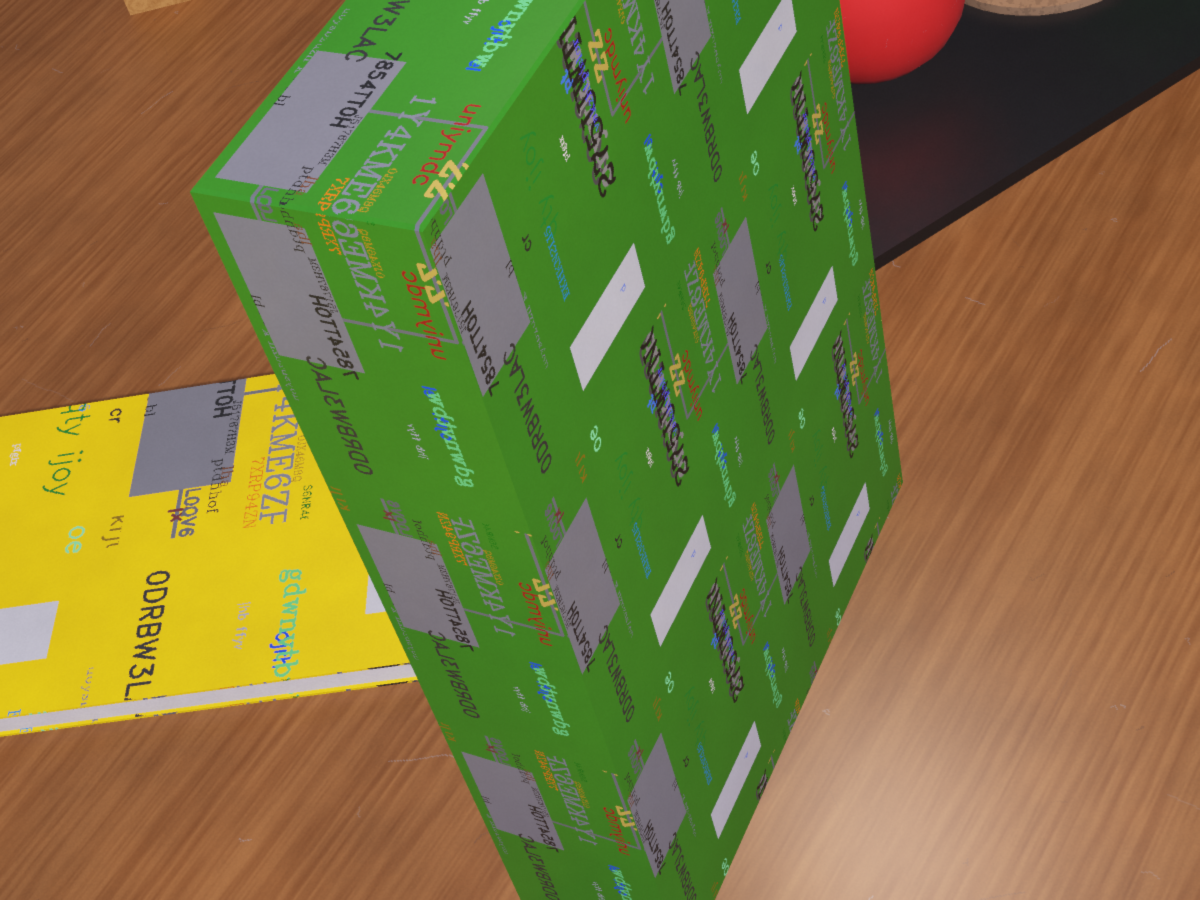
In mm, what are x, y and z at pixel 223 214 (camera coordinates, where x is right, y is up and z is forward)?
(-74, 46, 379)

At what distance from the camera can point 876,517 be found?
652 millimetres

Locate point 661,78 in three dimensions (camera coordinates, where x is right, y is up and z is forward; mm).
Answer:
(14, 84, 434)

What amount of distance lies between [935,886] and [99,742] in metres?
0.291

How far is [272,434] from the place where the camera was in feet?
2.418

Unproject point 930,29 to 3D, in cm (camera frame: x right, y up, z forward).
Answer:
(13.2, 16.8, 77.2)

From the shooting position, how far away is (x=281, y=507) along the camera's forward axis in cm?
71.0

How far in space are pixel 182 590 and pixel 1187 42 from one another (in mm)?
457

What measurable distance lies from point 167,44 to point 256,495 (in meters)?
0.332

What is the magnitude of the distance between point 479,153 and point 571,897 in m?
0.272

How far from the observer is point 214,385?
0.762m

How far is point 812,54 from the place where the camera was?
51.5 cm

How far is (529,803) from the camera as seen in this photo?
20.79 inches

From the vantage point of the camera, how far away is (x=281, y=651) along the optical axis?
0.664 m

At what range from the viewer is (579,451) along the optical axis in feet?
1.425

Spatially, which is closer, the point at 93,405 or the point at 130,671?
the point at 130,671

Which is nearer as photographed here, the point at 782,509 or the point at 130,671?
the point at 782,509

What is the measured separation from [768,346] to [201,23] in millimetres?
528

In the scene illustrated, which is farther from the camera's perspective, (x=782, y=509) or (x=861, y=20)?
(x=861, y=20)

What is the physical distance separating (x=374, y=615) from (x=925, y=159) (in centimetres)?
29.2

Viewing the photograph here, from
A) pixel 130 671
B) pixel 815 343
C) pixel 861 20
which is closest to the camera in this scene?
pixel 815 343

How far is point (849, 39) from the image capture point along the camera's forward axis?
30.25 inches

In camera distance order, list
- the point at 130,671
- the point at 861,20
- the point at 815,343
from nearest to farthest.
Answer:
the point at 815,343
the point at 130,671
the point at 861,20
